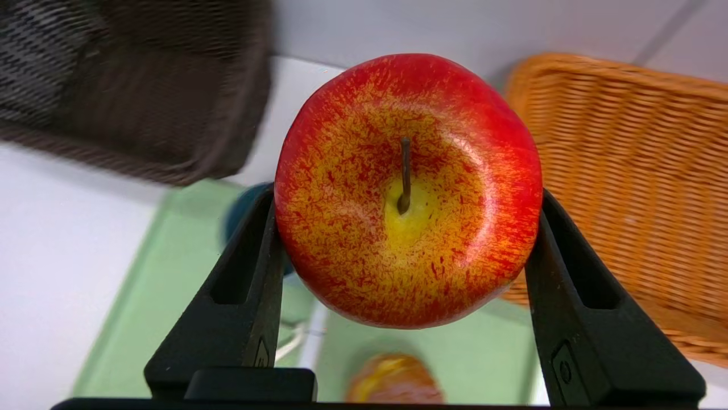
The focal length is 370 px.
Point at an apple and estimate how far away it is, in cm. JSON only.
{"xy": [405, 266], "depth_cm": 9.0}
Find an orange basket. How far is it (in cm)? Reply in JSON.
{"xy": [625, 121], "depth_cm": 31.2}
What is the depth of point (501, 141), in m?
0.09
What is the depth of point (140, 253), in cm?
37.8
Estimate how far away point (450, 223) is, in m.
0.09
